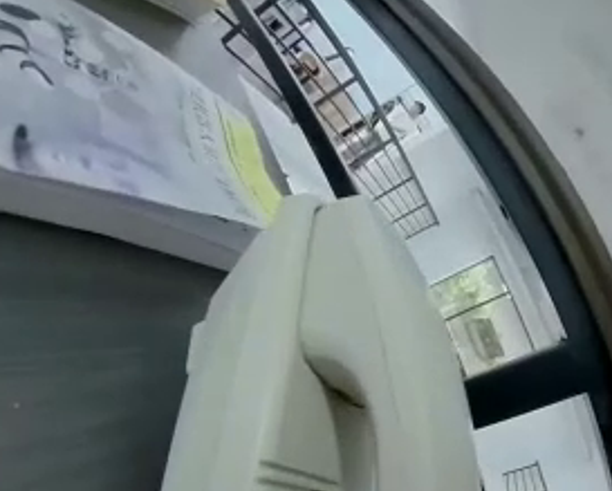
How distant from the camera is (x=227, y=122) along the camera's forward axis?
0.29 metres

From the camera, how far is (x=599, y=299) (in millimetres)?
287

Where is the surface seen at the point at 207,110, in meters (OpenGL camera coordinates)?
(-0.073, 0.105, -0.265)

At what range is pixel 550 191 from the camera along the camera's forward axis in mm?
338

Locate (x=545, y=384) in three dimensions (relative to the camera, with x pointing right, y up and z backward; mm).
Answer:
(268, -134, -305)

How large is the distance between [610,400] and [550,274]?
0.494ft

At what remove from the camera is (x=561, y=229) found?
32.3 centimetres

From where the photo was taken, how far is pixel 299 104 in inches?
22.17

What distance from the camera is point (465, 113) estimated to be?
40.8cm

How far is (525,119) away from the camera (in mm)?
373

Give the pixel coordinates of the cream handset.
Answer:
(314,471)

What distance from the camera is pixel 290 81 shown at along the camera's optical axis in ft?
1.94
